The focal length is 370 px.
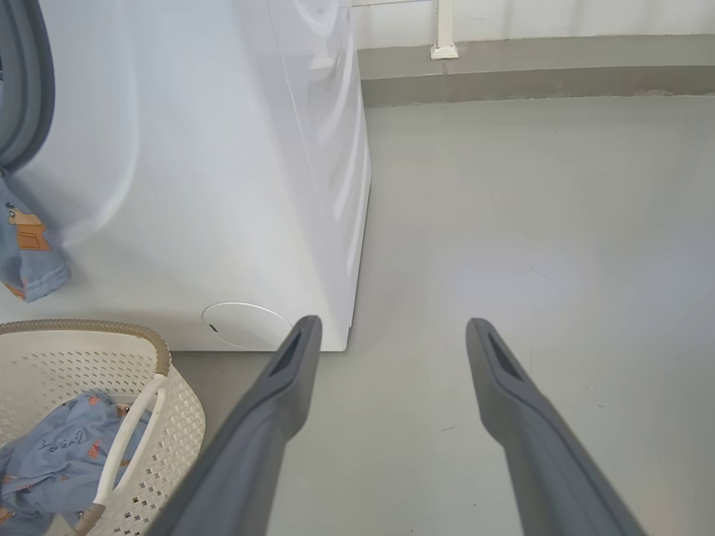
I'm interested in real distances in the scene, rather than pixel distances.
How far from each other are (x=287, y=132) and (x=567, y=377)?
40.3 centimetres

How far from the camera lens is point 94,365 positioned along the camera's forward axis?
44.7cm

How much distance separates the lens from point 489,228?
1.948ft

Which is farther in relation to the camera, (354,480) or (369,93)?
(369,93)

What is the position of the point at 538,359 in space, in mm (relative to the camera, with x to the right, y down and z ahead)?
(223, 113, 434)

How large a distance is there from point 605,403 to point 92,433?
579 mm

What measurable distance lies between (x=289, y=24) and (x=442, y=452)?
41.5cm

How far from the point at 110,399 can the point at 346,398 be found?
0.306 metres

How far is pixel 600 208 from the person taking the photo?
58.6 cm

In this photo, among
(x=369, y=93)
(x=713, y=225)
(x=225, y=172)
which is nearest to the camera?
(x=225, y=172)

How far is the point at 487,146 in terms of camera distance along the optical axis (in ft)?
2.458

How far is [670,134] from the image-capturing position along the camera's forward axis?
69.6 centimetres

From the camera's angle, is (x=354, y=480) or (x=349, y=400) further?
(x=349, y=400)

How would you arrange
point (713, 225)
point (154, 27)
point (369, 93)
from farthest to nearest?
1. point (369, 93)
2. point (713, 225)
3. point (154, 27)

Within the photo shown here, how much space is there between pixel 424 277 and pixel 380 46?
729 millimetres

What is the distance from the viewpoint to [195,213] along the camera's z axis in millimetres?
304

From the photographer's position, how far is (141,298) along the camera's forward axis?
40.9cm

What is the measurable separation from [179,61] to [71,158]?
0.154m

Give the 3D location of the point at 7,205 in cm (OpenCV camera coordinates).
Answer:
(-28.9, -5.1, 30.7)

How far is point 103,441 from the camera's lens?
40.9cm

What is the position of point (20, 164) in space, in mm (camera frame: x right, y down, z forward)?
(-281, -86, 309)

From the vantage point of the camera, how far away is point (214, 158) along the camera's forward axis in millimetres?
263

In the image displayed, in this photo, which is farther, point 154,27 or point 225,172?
point 225,172
